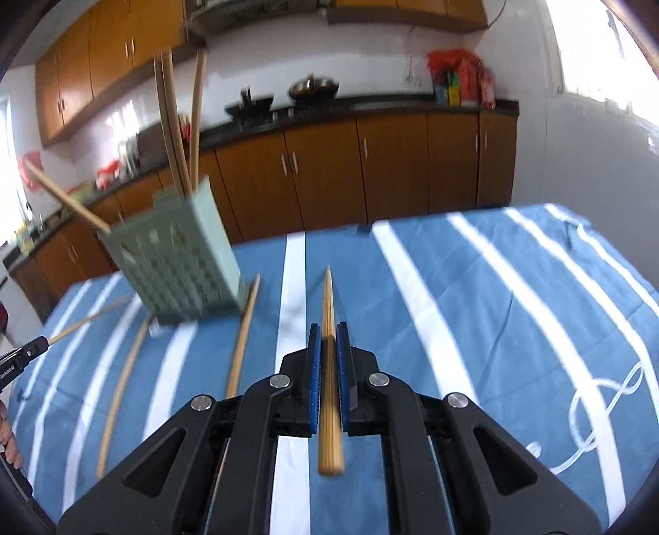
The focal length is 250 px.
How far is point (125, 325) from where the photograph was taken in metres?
0.272

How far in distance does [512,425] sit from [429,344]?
0.346 ft

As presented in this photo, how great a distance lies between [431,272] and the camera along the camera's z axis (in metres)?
0.281

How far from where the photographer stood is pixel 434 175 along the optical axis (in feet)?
4.500

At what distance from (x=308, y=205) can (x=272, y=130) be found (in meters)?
0.468

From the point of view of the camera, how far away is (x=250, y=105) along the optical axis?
3.797 ft

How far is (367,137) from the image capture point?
1210 mm

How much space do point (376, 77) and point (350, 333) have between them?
1914 millimetres

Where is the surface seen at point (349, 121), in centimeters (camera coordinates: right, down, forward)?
(10.3, -74.9, 114.9)

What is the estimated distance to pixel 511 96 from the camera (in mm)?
1104

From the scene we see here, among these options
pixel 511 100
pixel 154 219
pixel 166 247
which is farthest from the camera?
pixel 511 100

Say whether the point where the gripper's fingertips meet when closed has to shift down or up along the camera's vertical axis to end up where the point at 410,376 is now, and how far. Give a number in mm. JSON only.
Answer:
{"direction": "down", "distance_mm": 50}

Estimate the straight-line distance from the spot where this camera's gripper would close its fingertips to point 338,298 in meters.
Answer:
0.141

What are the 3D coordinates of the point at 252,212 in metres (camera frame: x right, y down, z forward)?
(-0.433, -0.310, 1.372)

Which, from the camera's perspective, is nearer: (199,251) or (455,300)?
(199,251)

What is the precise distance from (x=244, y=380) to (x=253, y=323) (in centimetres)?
6.9

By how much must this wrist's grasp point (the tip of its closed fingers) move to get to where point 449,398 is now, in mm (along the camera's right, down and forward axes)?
(36, 5, -64)

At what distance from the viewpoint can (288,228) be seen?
1467 mm

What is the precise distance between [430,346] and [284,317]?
14.6 centimetres

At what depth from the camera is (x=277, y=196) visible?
1344mm

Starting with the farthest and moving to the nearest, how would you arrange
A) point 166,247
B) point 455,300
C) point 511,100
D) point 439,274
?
point 511,100 → point 439,274 → point 455,300 → point 166,247

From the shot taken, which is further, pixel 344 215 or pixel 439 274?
pixel 344 215

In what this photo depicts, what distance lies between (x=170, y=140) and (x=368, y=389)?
191 millimetres

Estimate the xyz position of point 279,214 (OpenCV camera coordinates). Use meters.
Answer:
(-0.285, -0.301, 1.405)

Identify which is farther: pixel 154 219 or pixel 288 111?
pixel 288 111

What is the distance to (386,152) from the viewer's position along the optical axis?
4.165ft

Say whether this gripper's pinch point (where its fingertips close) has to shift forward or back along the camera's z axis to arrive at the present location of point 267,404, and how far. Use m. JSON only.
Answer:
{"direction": "back", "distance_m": 0.063}
